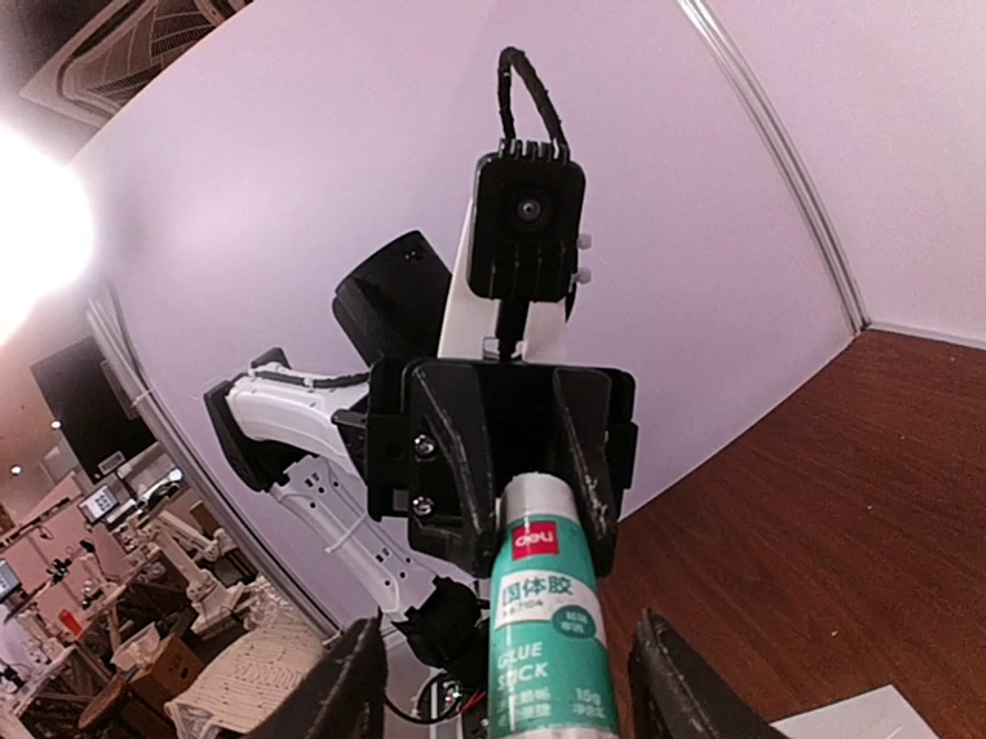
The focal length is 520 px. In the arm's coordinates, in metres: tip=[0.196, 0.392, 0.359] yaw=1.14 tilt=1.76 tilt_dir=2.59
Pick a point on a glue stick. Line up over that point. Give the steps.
Glue stick: at (543, 618)
Going straight down, the gripper lands at: (508, 645)
Error right in the image ≈ 0.011 m
Error up in the image ≈ -0.004 m
Image right, in the arm's axes = (cos(yaw), sin(yaw)) = (cos(1.14), sin(1.14)) = (0.418, 0.909)
Image up, in the arm's axes = (-sin(yaw), cos(yaw)) = (-0.909, 0.418)
Move = error right · image right + error up · image up = 0.011 · (0.418, 0.909) + (-0.004) · (-0.909, 0.418) = (0.008, 0.008) m
Target = tip + move = (0.196, 0.392) + (0.008, 0.008) = (0.204, 0.400) m
Distance to move = √(0.008² + 0.008²) = 0.011 m
Lined up to begin with (within 0.02 m)? 0.011 < 0.02, so yes
